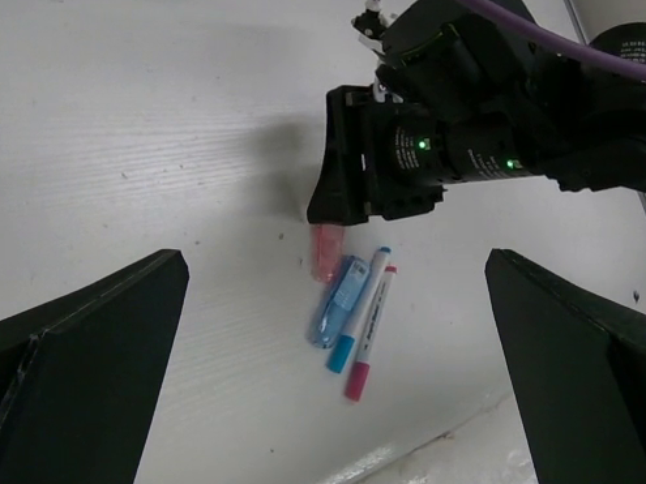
Distance between end-effector fingertips and the black-and-pink marker?

29.9 cm

